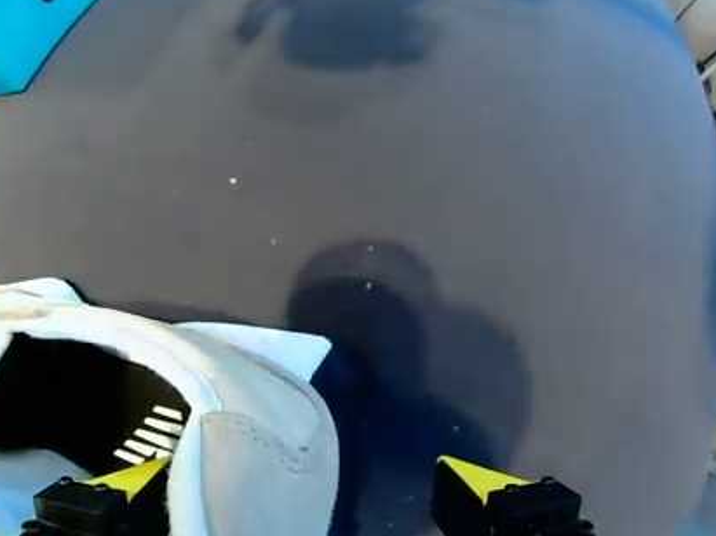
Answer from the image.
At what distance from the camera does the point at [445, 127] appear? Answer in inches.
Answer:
Looks like 7.7in.
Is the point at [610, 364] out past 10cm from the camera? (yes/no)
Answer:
Yes.
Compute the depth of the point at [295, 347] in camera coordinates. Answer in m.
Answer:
That's 0.144m.
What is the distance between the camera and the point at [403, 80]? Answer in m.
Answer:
The camera is 0.201m from the point at [403, 80].
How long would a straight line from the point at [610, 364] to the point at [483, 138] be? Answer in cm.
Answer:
They're about 14.6cm apart.
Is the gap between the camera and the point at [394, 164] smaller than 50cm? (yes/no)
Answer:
Yes.
